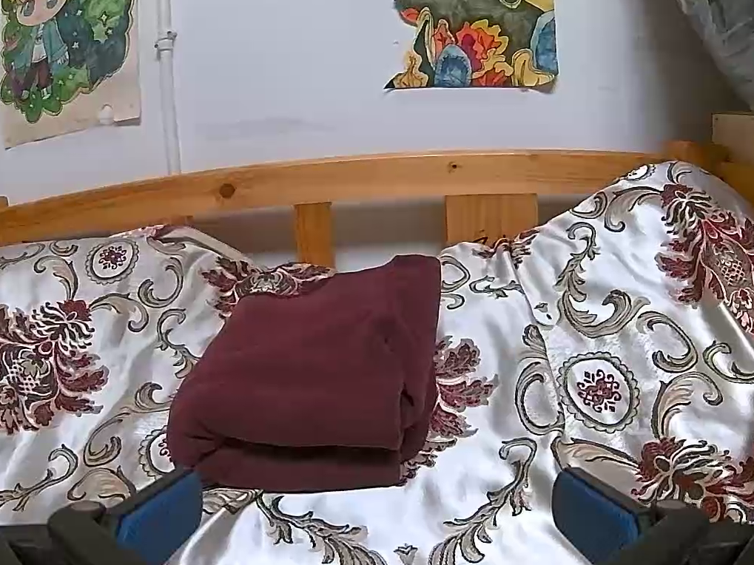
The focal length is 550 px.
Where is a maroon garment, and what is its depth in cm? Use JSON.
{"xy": [316, 390], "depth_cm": 38.3}
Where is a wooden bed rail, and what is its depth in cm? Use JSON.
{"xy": [492, 193], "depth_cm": 65.3}
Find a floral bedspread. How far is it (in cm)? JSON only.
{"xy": [661, 343], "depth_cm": 41.2}
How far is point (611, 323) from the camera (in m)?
0.455
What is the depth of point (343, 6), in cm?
63.4
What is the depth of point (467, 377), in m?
0.454
